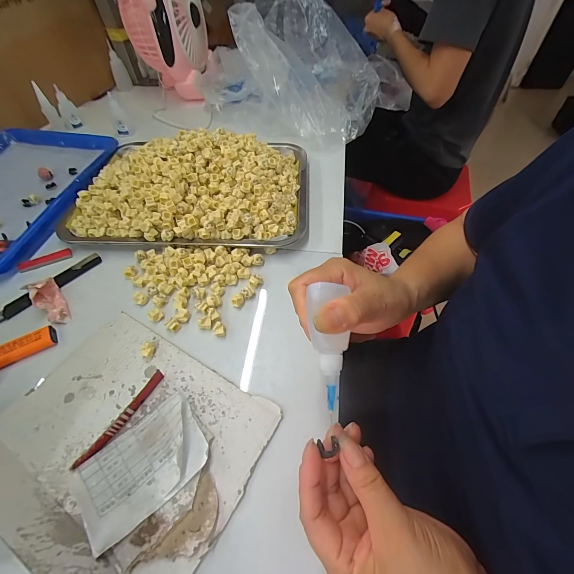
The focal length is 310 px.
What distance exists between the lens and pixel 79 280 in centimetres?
40.5

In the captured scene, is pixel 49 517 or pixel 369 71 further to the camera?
pixel 369 71

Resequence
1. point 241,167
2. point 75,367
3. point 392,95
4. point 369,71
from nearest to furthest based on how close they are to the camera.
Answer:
point 75,367
point 241,167
point 369,71
point 392,95

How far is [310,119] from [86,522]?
0.620 m

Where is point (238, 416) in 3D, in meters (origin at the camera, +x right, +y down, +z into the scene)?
(-0.046, 0.123, 0.295)

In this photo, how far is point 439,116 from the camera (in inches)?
29.77

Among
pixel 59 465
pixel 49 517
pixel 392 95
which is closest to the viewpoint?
pixel 49 517

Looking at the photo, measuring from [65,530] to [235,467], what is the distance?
13.2cm

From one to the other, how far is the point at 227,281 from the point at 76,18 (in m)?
0.779

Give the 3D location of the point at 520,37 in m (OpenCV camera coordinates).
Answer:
(0.518, -0.554, 0.686)

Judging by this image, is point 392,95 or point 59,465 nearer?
point 59,465

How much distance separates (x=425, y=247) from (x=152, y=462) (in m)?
0.355

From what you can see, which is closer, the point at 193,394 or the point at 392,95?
the point at 193,394

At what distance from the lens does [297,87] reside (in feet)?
1.829

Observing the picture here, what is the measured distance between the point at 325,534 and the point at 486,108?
38.34 inches

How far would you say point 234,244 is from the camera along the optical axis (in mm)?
409

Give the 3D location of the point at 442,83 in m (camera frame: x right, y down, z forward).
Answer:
(0.332, -0.435, 0.662)

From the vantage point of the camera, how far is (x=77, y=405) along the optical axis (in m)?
0.306

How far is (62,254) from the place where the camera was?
43.2cm

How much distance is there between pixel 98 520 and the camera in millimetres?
241

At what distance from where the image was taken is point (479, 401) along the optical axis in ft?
0.788

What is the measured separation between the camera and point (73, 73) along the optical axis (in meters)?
0.719

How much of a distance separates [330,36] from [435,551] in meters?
0.767
